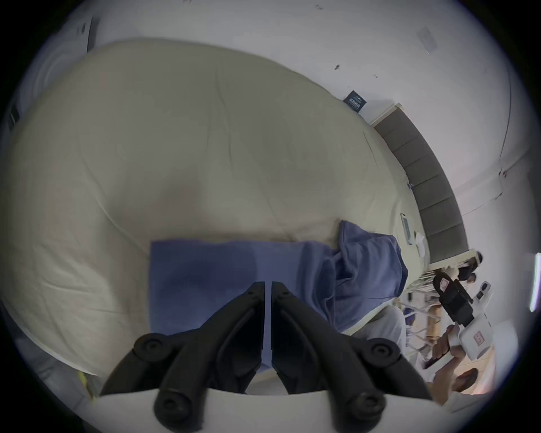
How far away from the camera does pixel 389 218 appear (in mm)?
444

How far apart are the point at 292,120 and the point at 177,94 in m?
0.260

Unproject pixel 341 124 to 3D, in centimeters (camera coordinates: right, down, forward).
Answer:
(27.4, -36.1, 51.8)

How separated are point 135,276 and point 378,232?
0.490 meters

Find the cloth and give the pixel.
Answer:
[369, 271]

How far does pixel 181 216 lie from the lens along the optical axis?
0.153m

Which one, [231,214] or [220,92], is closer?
[231,214]

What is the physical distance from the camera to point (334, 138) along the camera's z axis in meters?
0.420

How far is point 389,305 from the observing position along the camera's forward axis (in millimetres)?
321

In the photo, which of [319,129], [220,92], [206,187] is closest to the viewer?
[206,187]

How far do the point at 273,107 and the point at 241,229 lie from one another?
31.1cm

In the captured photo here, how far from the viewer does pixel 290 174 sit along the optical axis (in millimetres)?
257

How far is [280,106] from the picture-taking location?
34.0 centimetres

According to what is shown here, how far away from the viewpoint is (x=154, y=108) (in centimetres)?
17.5

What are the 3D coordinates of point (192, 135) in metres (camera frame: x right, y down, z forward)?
(-0.113, -0.118, 0.193)

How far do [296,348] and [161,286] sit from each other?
126 mm

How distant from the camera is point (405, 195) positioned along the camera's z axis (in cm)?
65.6

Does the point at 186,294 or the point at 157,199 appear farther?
the point at 157,199
